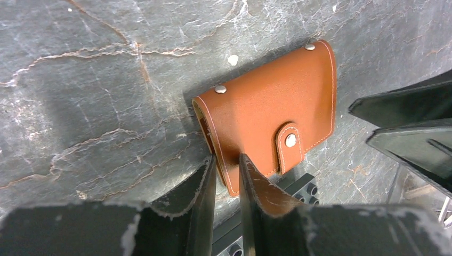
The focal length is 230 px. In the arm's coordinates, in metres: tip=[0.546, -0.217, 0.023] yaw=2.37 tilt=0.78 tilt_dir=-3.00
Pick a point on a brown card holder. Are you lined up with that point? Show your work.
Brown card holder: pixel (266, 116)
Going straight down, the gripper lands at: (220, 153)
Error right in the image ≈ 0.024 m
Error up in the image ≈ 0.026 m
Image right, in the arm's axes = (cos(yaw), sin(yaw)) = (cos(2.37), sin(2.37)) = (-0.717, 0.697)
Image up, in the arm's axes = (-sin(yaw), cos(yaw)) = (-0.697, -0.717)
Move = error right × image right + error up × image up = 0.024 × (-0.717, 0.697) + 0.026 × (-0.697, -0.717) = (-0.035, -0.002) m
Target = tip + move = (0.546, -0.217) + (-0.035, -0.002) = (0.511, -0.219) m
Distance to move = √((-0.035)² + (-0.002)²) = 0.035 m
Lined up (within 0.02 m)? 0.035 ≥ 0.02, so no
